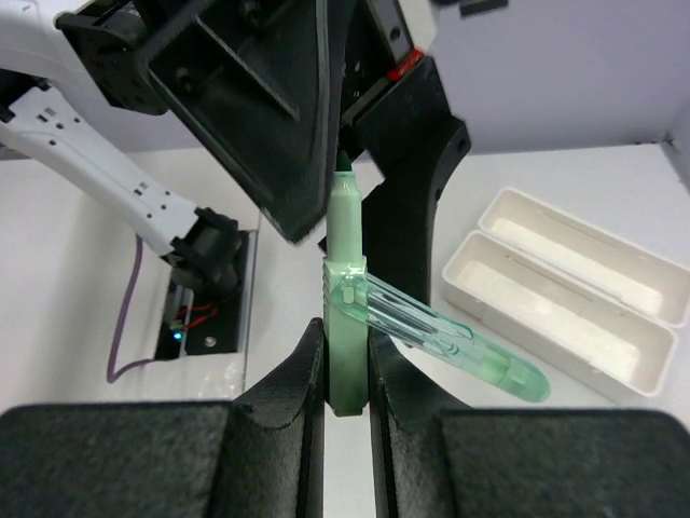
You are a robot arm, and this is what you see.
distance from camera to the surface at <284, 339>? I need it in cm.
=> approximately 57.5 centimeters
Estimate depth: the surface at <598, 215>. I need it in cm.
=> approximately 66.0 centimeters
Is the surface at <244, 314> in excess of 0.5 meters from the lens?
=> yep
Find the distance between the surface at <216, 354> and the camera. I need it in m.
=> approximately 0.562 meters
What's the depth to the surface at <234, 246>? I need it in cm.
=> approximately 53.1 centimeters
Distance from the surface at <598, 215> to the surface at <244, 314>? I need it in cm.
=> approximately 56.2 centimeters
